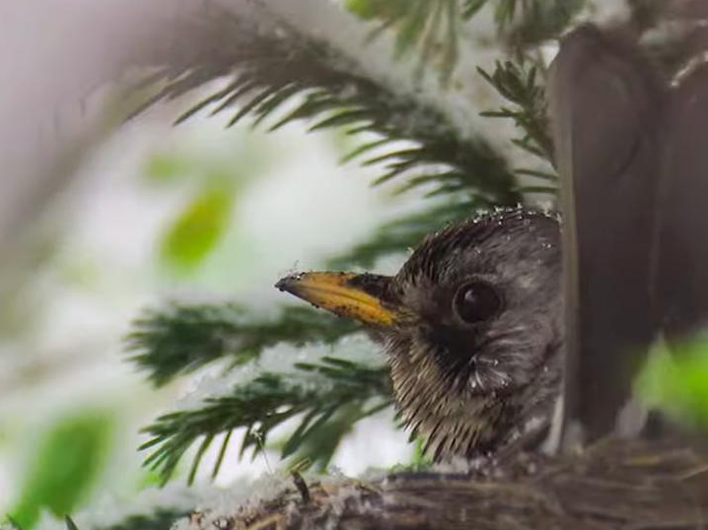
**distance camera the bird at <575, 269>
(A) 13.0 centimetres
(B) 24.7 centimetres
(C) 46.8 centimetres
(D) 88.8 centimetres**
C

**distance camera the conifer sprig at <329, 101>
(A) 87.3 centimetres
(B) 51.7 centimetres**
B

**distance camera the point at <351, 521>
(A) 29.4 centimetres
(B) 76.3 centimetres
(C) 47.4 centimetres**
C

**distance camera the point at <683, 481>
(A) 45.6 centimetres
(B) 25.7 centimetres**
A

